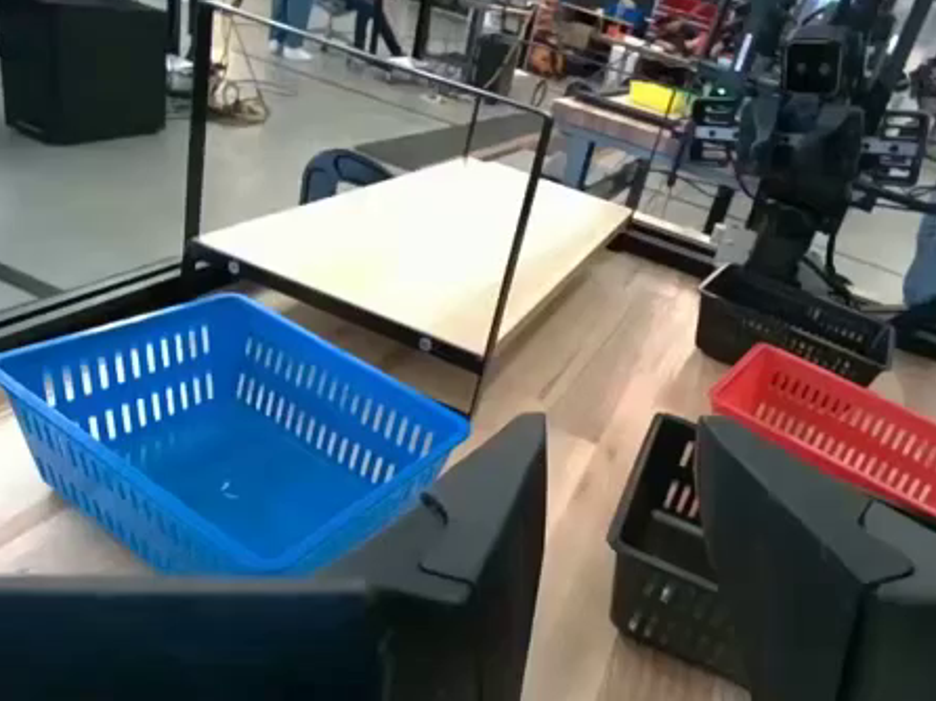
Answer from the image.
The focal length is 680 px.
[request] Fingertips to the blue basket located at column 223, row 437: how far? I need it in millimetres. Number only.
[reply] 284
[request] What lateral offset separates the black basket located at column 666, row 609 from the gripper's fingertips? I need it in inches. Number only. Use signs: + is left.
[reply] -1.1
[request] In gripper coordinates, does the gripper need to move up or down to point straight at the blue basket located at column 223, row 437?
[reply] down
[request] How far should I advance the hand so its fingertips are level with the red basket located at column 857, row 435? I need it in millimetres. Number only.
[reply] 293
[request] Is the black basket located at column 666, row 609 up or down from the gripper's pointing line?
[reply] down
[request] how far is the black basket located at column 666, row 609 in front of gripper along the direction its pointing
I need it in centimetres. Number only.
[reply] 12.2
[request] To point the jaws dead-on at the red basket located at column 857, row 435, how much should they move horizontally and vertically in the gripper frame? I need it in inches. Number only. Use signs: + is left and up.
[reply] -6.8, -6.2
